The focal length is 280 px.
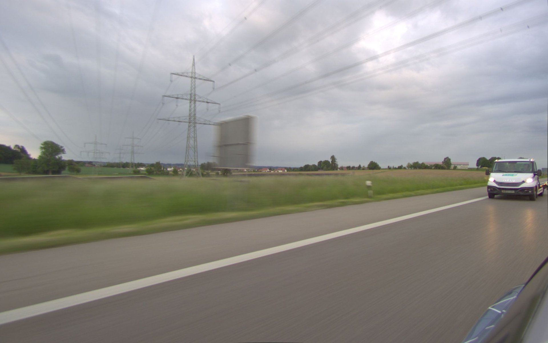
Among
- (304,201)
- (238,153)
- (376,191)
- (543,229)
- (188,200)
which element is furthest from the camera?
(376,191)

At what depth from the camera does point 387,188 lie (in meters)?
19.5

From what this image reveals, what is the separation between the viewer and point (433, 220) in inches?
333

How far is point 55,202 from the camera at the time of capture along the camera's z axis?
7.27m

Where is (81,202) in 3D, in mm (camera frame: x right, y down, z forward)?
(-5505, 964, 8268)

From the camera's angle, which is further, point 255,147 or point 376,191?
point 376,191

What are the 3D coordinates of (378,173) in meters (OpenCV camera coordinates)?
(11.06, 0.52, 29.13)

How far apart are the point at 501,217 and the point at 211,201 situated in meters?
9.55

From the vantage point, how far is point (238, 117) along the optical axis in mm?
11675

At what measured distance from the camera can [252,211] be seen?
33.6ft

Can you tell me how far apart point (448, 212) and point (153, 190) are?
1091 centimetres

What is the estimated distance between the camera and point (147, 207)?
9318 millimetres

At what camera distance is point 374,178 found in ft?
78.3

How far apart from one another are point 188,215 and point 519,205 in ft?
45.0

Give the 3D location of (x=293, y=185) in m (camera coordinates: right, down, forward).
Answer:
(1.24, 0.89, 15.37)

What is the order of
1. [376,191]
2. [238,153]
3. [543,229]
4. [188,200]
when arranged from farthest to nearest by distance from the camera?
1. [376,191]
2. [238,153]
3. [188,200]
4. [543,229]

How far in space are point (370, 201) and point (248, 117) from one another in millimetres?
7073

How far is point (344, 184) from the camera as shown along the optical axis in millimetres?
16992

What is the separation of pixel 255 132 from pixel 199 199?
319 centimetres

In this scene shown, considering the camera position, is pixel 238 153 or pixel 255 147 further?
pixel 238 153

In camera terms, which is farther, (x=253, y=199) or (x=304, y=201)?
(x=304, y=201)

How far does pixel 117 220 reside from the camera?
8.27m

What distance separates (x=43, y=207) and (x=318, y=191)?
433 inches
